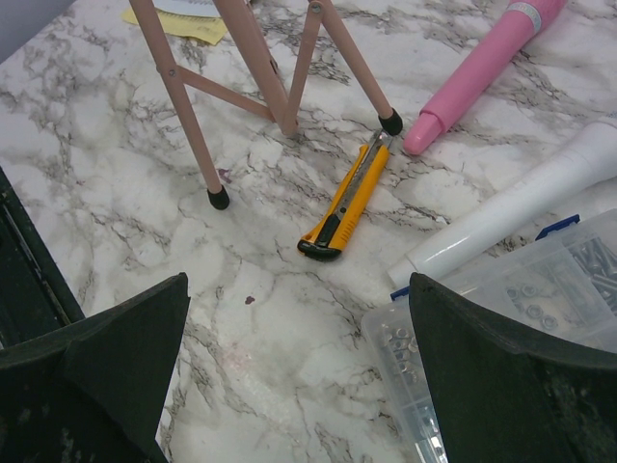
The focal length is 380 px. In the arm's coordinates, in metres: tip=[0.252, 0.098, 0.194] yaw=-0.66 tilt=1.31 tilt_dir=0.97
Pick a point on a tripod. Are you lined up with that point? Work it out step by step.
Tripod: pixel (280, 110)
Where the gripper would land if lowered vertically: (359, 349)
Offset right in the image ≈ -0.054 m
Offset up in the image ≈ 0.213 m
Image right, in the arm's axes = (cos(yaw), sin(yaw)) = (cos(-0.66), sin(-0.66)) = (0.790, -0.613)
Image up, in the arm's axes = (-sin(yaw), cos(yaw)) = (0.613, 0.790)
Move = offset right × image right + offset up × image up = -0.054 × (0.790, -0.613) + 0.213 × (0.613, 0.790) = (0.088, 0.201) m
Goal = tip + move = (0.252, 0.098) + (0.088, 0.201) = (0.340, 0.299) m
Distance to move = √(0.088² + 0.201²) = 0.219 m
Lined up (within 0.02 m)? 0.219 ≥ 0.02, so no
